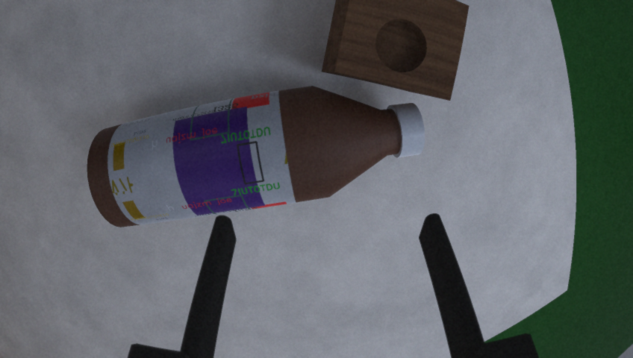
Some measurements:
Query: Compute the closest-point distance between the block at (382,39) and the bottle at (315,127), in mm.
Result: 6
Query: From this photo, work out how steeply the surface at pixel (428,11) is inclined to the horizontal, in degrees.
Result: 0
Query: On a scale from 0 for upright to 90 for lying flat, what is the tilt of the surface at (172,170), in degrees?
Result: 80
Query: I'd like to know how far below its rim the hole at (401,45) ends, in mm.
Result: 10
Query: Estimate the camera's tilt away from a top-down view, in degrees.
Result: 20
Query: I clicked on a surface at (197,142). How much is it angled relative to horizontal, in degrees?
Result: 31
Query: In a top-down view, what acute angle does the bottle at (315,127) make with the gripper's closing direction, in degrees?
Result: 7
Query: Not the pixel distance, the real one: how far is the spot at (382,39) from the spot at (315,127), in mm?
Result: 56
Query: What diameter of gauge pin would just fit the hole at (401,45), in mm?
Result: 26
